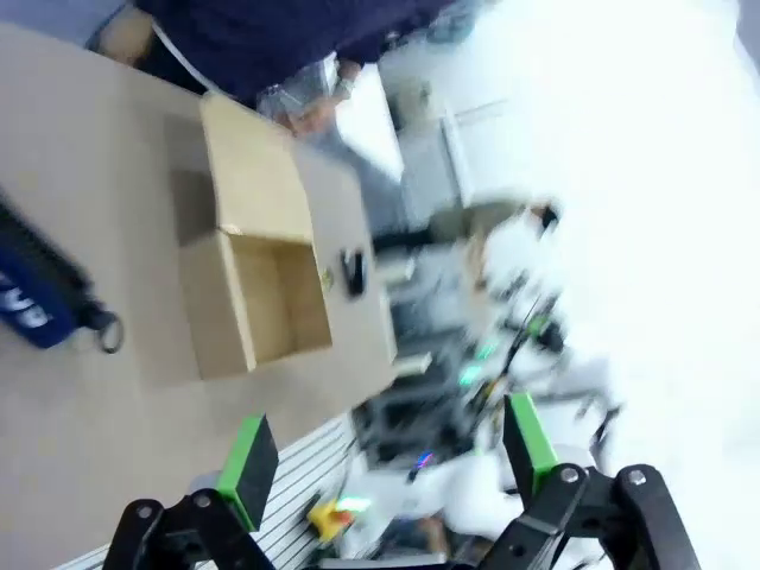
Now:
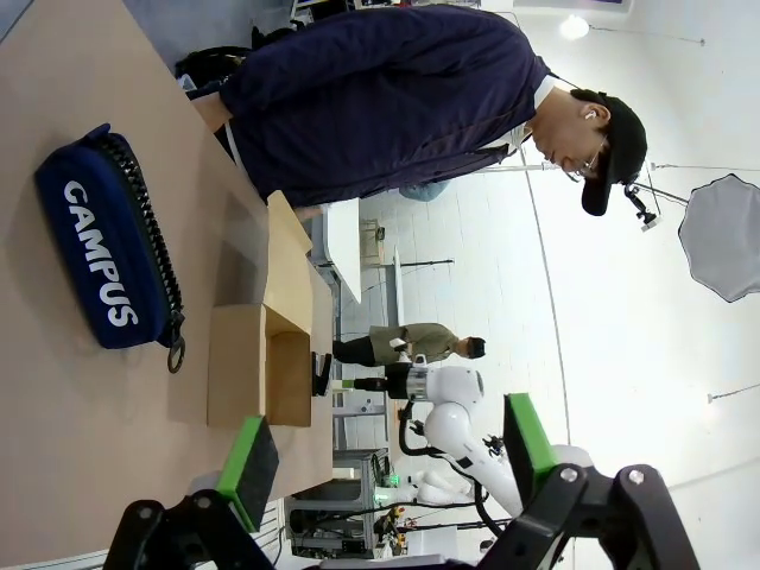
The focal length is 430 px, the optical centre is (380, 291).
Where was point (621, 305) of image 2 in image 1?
[687, 138]
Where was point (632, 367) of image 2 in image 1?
[708, 203]
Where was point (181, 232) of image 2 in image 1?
[111, 186]
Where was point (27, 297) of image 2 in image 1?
out of view
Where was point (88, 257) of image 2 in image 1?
out of view
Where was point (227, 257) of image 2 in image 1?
[188, 186]
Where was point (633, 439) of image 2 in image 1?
[719, 281]
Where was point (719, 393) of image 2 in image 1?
out of view
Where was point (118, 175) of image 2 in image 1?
out of view
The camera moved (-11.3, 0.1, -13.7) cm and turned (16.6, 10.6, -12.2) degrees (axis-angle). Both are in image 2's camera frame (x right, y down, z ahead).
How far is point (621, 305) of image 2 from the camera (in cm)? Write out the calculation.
Match in image 1: (687, 138)
Lens distortion: too large to triangulate
Depth by eye: about 404.0 cm
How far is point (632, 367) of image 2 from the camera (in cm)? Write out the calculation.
Match in image 1: (708, 203)
Lens distortion: too large to triangulate
Depth by eye: about 387.0 cm
